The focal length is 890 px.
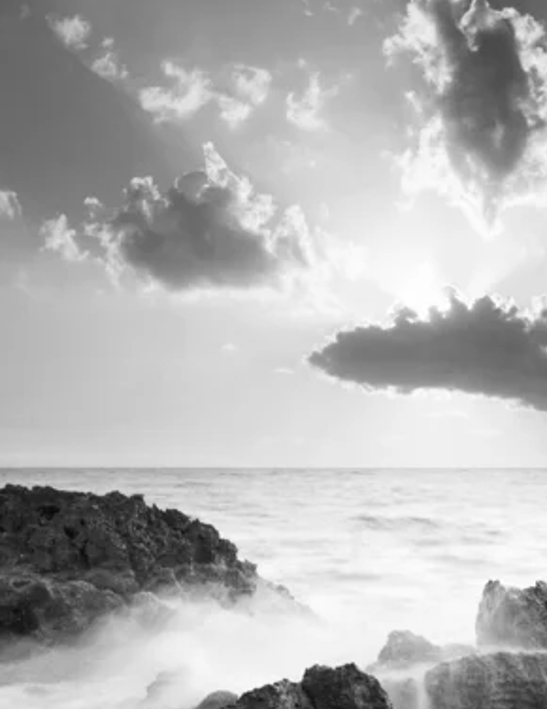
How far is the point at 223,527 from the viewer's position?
29.0m

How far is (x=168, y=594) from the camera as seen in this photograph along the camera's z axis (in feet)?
35.9

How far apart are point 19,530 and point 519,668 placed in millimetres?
6846

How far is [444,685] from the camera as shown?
7106 millimetres

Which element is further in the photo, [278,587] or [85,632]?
[278,587]

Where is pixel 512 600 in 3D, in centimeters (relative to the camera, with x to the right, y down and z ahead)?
(238, 247, 878)

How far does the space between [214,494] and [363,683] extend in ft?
163

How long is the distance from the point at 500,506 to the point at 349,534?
24.1m

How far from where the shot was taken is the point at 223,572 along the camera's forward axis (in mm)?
11895

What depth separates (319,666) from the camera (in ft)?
19.3

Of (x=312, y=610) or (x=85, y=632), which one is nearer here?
(x=85, y=632)

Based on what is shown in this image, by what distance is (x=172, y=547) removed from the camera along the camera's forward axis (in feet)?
39.4

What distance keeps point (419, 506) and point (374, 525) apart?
38.5 feet

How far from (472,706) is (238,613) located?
4.60 meters

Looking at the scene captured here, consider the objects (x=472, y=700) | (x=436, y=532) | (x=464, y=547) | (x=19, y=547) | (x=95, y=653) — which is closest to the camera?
(x=472, y=700)

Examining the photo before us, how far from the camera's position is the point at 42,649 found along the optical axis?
9.43m

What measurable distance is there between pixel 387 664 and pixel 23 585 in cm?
433

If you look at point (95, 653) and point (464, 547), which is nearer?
point (95, 653)

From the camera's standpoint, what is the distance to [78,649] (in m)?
9.42

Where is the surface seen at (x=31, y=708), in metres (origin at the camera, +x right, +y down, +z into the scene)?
(-2.29, 3.34, 8.05)

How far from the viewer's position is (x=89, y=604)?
994cm

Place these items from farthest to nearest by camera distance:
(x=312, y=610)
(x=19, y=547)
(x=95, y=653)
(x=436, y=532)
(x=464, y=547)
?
(x=436, y=532), (x=464, y=547), (x=312, y=610), (x=19, y=547), (x=95, y=653)

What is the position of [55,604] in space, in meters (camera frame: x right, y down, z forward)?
(-2.47, 2.84, 9.78)
